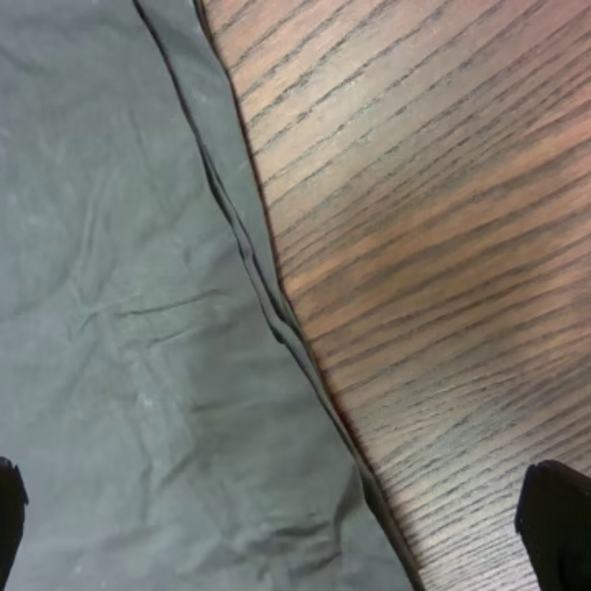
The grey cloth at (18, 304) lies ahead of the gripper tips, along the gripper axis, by 0.121 metres.
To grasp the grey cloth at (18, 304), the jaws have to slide left.
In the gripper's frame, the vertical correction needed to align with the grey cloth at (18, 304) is 0.022 metres down.
